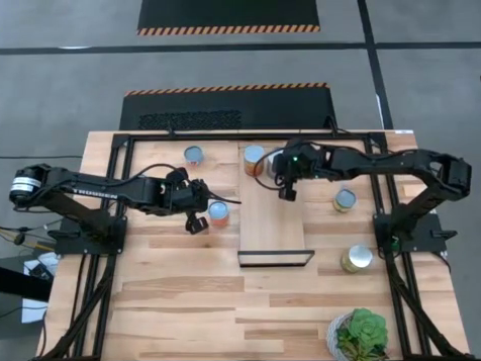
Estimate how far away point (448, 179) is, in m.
0.676
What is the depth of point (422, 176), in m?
0.690
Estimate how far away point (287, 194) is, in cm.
91.5
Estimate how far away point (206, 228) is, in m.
0.869
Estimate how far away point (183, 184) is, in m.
0.898
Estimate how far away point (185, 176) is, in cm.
88.9
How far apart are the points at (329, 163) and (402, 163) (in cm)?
16.4
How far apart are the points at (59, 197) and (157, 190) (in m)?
0.242
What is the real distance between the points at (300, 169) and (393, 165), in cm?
24.6
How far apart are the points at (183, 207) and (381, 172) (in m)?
0.468
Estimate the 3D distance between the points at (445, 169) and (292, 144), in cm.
34.6
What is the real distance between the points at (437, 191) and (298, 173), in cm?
33.0
